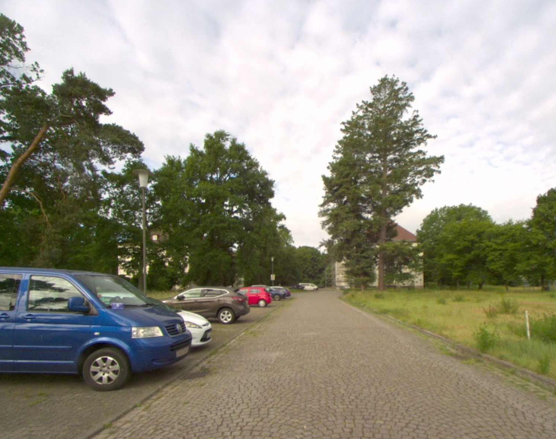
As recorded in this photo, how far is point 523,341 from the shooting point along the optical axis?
6730 mm

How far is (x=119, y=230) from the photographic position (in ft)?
129

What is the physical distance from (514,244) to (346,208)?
842 inches

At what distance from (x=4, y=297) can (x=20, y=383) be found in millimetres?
1339

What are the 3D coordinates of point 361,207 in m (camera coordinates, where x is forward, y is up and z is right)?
(46.35, 1.57, 11.87)

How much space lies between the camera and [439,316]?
45.2 feet

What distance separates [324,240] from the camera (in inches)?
2026

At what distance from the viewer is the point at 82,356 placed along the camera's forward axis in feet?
17.2

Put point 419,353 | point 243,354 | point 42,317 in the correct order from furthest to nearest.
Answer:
point 243,354 → point 419,353 → point 42,317

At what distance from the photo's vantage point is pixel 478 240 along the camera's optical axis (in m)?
46.3

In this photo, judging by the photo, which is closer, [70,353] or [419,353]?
[70,353]

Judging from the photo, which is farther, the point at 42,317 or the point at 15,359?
the point at 42,317

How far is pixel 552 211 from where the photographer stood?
31373 mm

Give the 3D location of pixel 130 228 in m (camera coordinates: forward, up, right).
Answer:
(39.21, -1.34, -15.34)

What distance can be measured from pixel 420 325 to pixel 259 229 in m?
45.5

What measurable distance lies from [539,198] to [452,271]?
16.9m

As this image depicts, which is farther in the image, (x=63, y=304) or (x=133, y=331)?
(x=63, y=304)

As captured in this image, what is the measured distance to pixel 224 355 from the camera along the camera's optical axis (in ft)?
27.5

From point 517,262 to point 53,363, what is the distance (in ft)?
166

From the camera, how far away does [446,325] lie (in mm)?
10440

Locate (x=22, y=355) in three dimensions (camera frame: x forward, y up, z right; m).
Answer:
(5.33, -2.07, -3.78)

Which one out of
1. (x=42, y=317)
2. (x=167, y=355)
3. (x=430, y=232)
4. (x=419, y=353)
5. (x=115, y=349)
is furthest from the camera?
(x=430, y=232)

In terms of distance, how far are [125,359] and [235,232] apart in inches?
1866
